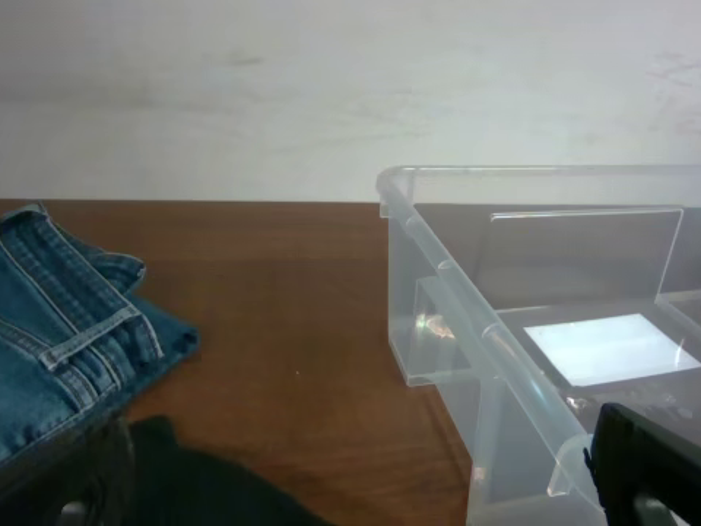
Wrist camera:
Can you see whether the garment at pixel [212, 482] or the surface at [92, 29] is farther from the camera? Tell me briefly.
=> The surface at [92, 29] is deeper.
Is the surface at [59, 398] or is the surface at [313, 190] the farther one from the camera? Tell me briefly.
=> I'd go with the surface at [313, 190].
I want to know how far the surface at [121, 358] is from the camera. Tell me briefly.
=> It's roughly 30.2 centimeters from the lens.
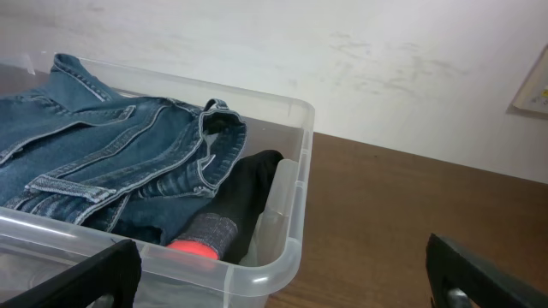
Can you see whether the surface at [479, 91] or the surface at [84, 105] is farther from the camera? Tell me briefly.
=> The surface at [479, 91] is deeper.
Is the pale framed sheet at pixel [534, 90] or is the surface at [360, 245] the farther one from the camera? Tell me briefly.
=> I'd go with the pale framed sheet at pixel [534, 90].
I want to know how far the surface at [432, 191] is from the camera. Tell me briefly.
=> It's roughly 48.5 centimeters from the lens.
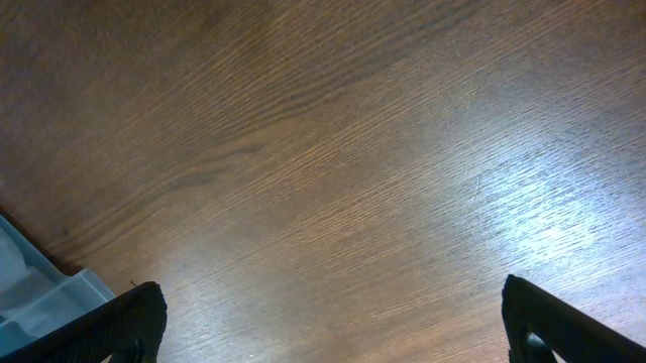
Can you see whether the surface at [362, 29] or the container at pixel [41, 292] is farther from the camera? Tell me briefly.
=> The container at pixel [41, 292] is deeper.
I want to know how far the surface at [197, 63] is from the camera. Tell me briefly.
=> It's roughly 23.2 centimeters from the lens.
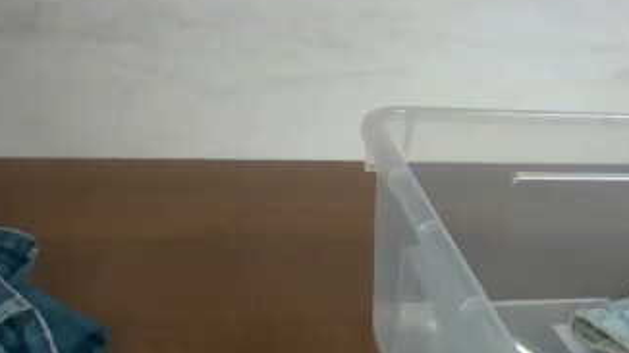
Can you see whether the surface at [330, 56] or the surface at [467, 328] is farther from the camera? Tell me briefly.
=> The surface at [330, 56] is deeper.
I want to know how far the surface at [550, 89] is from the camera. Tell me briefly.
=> It's roughly 64.9 centimeters from the lens.
